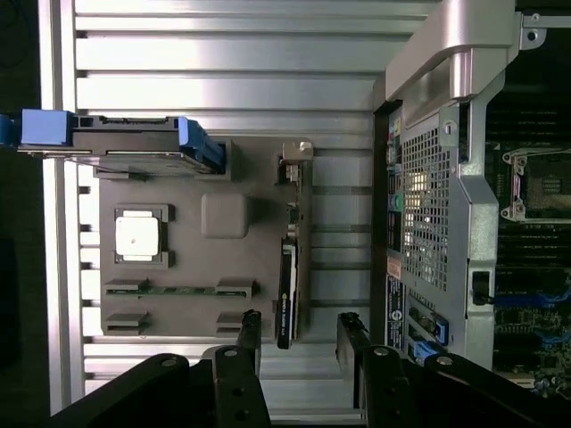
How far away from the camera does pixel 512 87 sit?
33.3 cm

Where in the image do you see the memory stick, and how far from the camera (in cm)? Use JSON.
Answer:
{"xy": [178, 290], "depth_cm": 35.0}

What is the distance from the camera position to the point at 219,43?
0.359 m

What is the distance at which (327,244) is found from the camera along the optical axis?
0.370 metres

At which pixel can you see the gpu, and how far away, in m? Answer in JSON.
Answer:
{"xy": [287, 286], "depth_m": 0.289}

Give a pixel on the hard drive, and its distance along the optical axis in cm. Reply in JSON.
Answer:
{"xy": [125, 142], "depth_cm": 20.8}

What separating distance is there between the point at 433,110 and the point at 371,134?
11.6cm

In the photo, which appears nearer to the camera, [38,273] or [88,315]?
[88,315]

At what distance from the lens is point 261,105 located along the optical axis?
14.26 inches

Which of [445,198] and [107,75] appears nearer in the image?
[445,198]

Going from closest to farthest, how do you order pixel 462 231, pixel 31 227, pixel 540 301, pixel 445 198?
pixel 462 231, pixel 445 198, pixel 540 301, pixel 31 227

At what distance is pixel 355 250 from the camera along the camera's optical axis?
1.213ft

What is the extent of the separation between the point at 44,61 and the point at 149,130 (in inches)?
9.81

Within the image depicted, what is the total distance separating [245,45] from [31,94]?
1.264m

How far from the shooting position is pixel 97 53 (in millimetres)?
359

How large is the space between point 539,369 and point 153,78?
1.636 feet

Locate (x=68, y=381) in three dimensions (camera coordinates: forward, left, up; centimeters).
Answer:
(37.7, 23.5, -17.7)

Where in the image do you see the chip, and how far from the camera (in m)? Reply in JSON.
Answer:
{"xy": [139, 235], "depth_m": 0.344}

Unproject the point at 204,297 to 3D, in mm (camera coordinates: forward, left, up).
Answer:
(340, 77, -77)

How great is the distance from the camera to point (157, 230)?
0.344 metres

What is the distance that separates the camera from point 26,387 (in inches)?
50.83
